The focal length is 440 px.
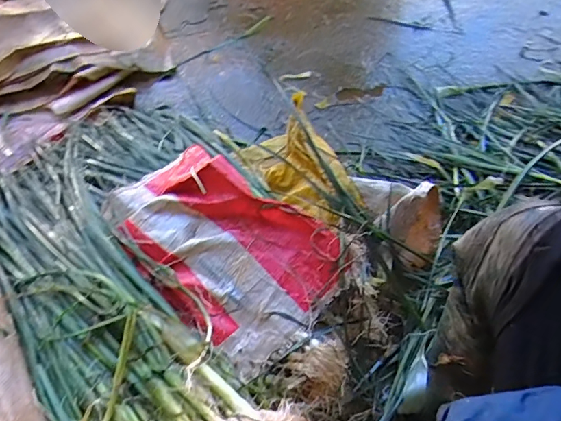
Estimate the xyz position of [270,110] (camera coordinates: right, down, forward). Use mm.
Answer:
(-26, -273, 1208)

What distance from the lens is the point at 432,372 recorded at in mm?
575

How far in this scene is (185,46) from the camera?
54.79 inches

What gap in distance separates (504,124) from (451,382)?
2.387 feet

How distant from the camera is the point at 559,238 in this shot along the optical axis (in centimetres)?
38.9

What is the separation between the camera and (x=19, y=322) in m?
0.69

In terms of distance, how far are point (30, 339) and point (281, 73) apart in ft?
3.15

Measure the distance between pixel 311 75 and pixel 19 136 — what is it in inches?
31.34

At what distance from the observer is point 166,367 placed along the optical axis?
583 millimetres

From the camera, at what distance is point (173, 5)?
1.52 m

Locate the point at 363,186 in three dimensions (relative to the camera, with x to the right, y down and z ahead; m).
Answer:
(0.138, -0.041, 0.734)

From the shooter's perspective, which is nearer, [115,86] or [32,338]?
[32,338]

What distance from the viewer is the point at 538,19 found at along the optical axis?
4.395ft

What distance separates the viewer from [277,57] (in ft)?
4.43

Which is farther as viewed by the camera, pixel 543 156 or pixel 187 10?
pixel 187 10

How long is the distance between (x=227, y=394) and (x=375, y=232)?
0.32 m

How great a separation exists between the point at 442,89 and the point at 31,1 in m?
1.42

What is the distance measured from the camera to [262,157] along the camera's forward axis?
2.790ft

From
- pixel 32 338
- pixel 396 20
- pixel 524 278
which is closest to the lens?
pixel 524 278

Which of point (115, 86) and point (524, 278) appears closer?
point (524, 278)

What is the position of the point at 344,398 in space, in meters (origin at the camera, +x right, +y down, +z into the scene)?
(0.089, 0.261, 0.611)

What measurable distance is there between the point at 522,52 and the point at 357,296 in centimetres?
104.3

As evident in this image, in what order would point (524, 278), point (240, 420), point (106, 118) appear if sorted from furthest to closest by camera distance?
point (106, 118) > point (240, 420) > point (524, 278)
